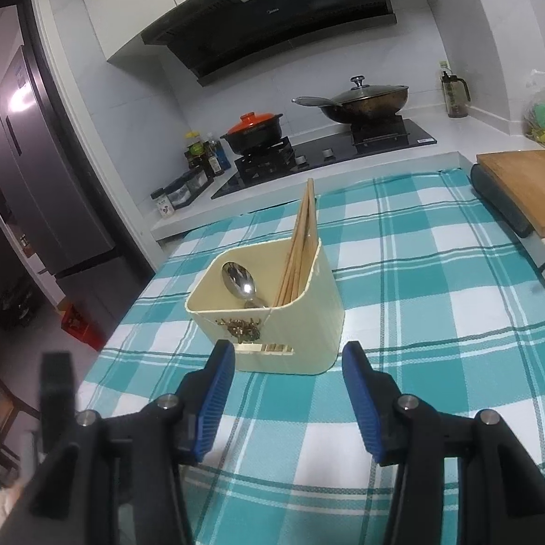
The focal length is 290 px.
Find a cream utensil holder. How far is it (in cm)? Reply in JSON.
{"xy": [305, 329], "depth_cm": 29.1}
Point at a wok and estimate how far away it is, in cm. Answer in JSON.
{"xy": [365, 103], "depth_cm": 72.7}
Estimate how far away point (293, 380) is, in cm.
34.2
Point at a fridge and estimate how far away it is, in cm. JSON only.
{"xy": [49, 205], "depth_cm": 93.8}
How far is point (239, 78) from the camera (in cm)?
107.0
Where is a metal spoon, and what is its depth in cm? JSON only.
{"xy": [238, 281], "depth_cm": 40.5}
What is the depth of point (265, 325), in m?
0.293
